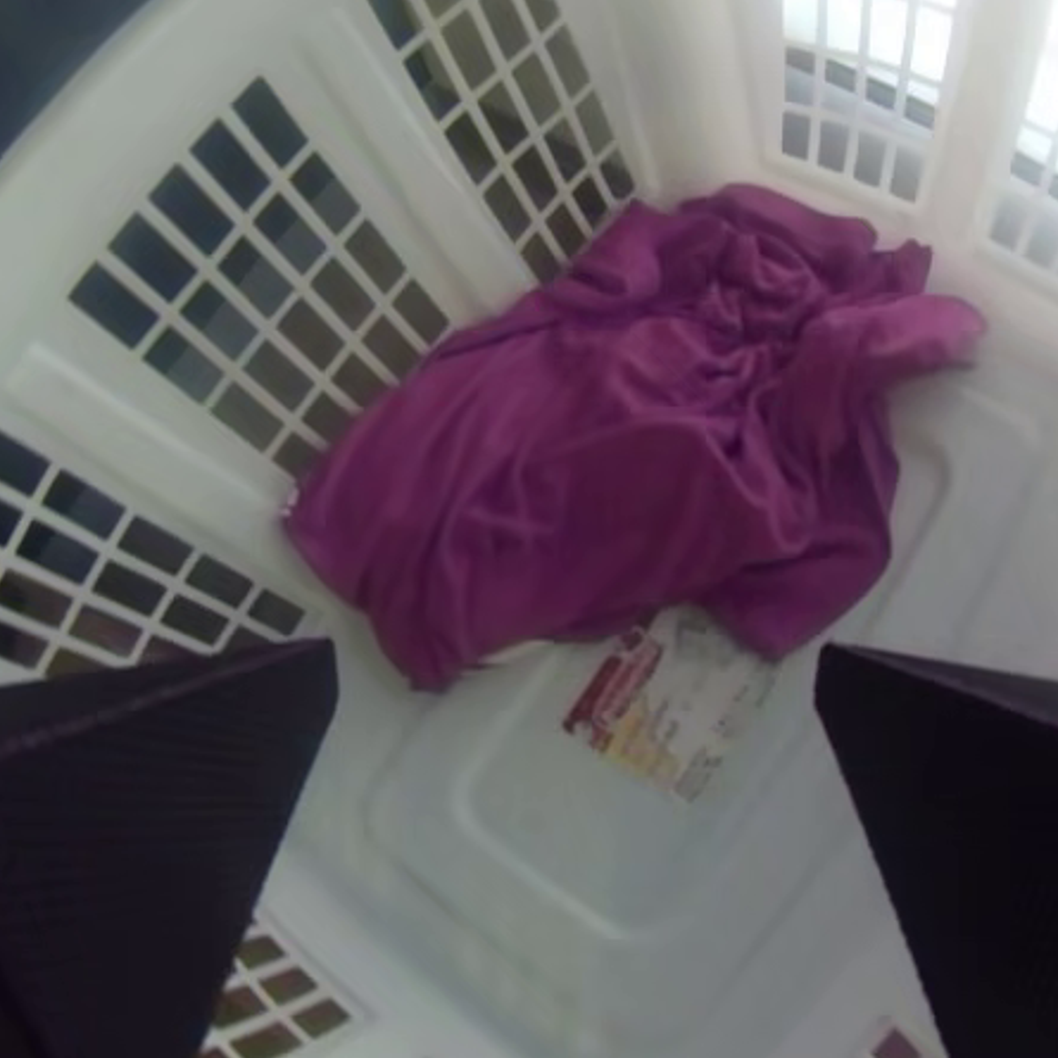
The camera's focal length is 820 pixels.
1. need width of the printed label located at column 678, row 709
6.3 cm.
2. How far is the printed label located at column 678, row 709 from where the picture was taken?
30.9 cm.
